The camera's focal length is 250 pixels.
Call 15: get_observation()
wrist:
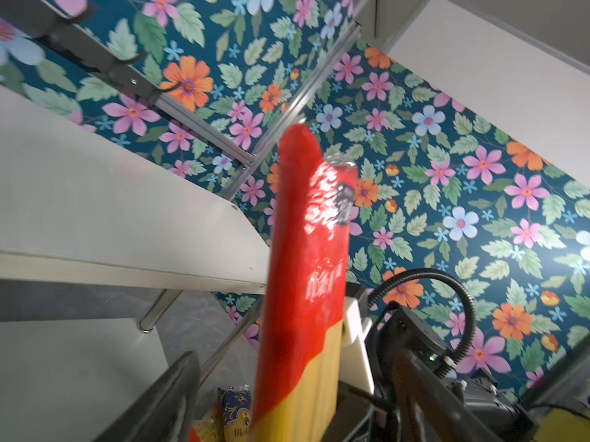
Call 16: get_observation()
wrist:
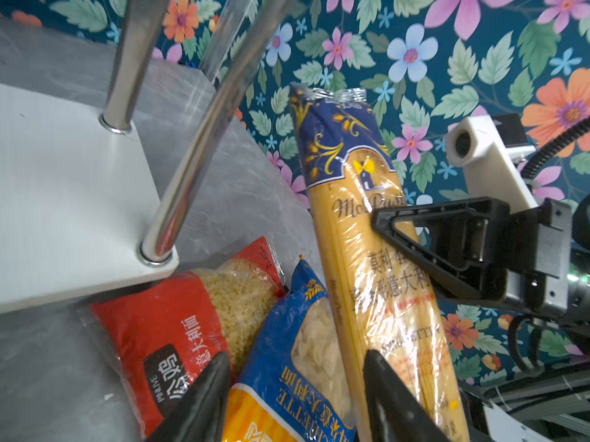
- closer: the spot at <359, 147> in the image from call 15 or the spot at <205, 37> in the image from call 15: The spot at <205, 37> in the image from call 15.
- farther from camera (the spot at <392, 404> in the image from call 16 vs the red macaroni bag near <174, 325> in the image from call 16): The red macaroni bag near <174, 325> in the image from call 16.
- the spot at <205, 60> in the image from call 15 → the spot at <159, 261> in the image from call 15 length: 49.7 cm.
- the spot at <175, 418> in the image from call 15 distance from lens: 7.9 cm.
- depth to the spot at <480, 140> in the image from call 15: 68.8 cm.
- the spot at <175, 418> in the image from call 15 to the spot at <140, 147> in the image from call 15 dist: 61.7 cm.
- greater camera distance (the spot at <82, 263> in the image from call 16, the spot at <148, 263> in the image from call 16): The spot at <148, 263> in the image from call 16.
